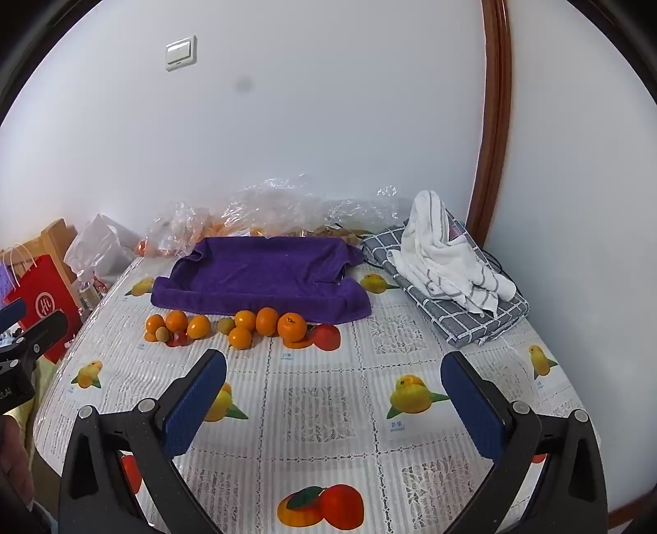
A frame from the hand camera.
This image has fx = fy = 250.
**Question:** Find the distance between the spot at [161, 109] and the camera.
**Answer:** 17.3 inches

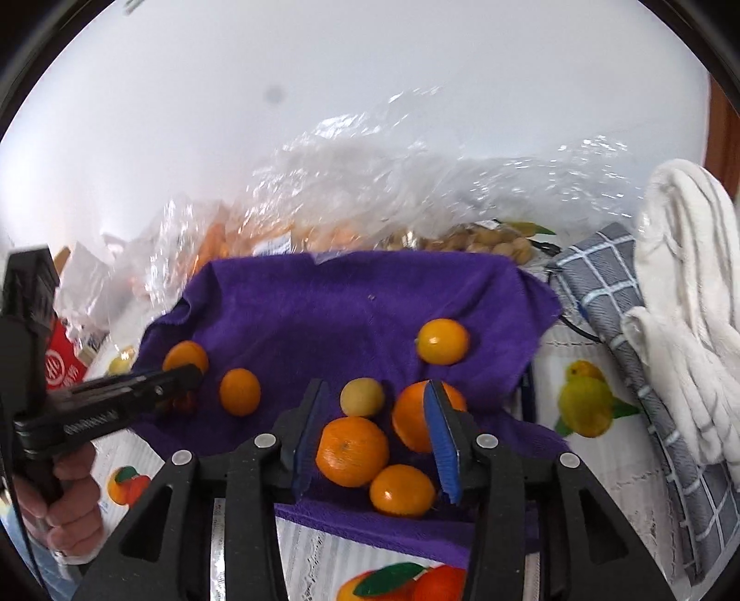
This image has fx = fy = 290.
**Question:** Find the distance between the spot at [182, 411] and the camera.
**Answer:** 7.3 inches

